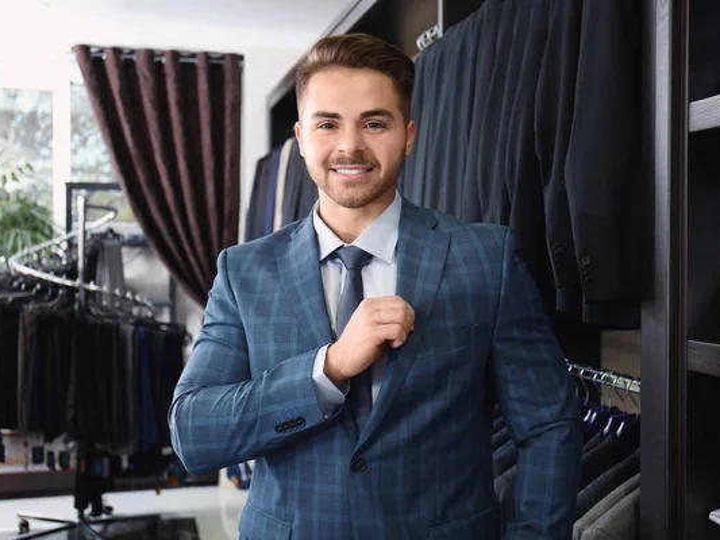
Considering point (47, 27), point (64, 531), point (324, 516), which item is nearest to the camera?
point (324, 516)

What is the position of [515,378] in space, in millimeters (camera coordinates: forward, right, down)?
(1262, 227, 159)

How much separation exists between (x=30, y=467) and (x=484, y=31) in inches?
148

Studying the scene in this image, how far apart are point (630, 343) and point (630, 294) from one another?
0.86m

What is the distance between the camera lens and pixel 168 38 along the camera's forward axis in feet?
16.1

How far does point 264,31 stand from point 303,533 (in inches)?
160

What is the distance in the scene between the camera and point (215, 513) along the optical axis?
14.3ft

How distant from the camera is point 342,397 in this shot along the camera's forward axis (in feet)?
3.92

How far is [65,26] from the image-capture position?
4.76m

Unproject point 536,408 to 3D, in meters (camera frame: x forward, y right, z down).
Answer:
(1.25, 0.26, 0.20)

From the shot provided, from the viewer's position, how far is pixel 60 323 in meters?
3.70

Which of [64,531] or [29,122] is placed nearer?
[64,531]

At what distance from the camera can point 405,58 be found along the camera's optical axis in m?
1.28

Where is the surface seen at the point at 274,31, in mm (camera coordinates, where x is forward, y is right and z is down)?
(4874, -477, -1337)

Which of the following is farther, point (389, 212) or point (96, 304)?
point (96, 304)

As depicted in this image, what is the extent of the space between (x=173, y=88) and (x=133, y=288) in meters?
1.16

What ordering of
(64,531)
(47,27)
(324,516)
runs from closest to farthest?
(324,516)
(64,531)
(47,27)

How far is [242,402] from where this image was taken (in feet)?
3.94

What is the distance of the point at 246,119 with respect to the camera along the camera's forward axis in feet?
16.6

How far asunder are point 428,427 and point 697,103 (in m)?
0.66

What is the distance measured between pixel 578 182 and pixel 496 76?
484 mm

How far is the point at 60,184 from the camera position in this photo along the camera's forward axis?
4901mm

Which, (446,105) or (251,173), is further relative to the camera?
(251,173)
